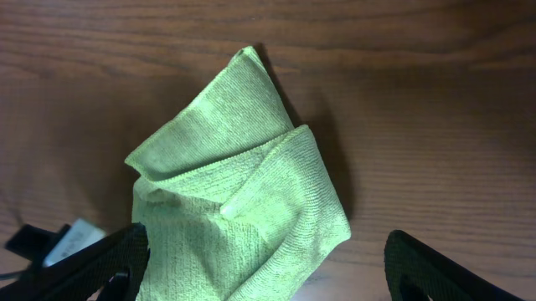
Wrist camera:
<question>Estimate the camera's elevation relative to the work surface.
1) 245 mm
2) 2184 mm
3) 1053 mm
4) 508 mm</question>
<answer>1</answer>
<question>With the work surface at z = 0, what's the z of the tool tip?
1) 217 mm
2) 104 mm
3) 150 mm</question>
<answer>3</answer>
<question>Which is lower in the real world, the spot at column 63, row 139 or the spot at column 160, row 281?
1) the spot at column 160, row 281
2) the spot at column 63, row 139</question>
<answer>2</answer>
